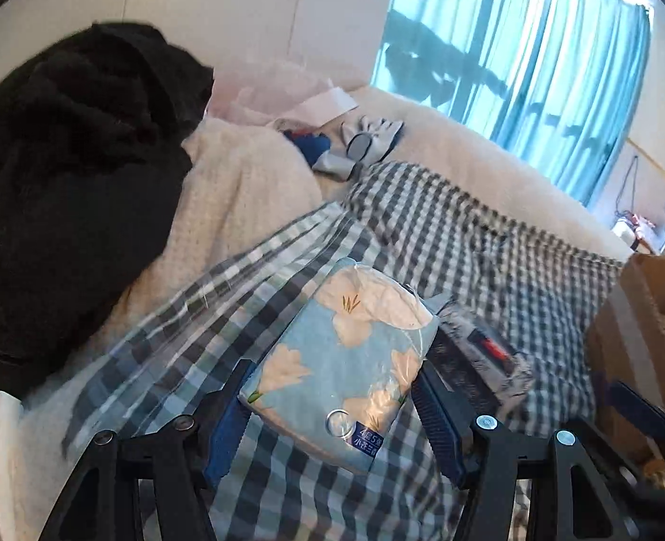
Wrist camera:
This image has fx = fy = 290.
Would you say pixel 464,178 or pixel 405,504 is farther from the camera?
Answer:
pixel 464,178
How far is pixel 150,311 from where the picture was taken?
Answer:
about 18.5 centimeters
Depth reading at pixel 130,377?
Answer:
about 9.7 centimeters
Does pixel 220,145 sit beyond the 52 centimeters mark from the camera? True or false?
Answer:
false
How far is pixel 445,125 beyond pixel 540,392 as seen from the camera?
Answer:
about 34.2 centimeters
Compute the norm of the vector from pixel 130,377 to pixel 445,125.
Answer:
about 68.5 centimeters
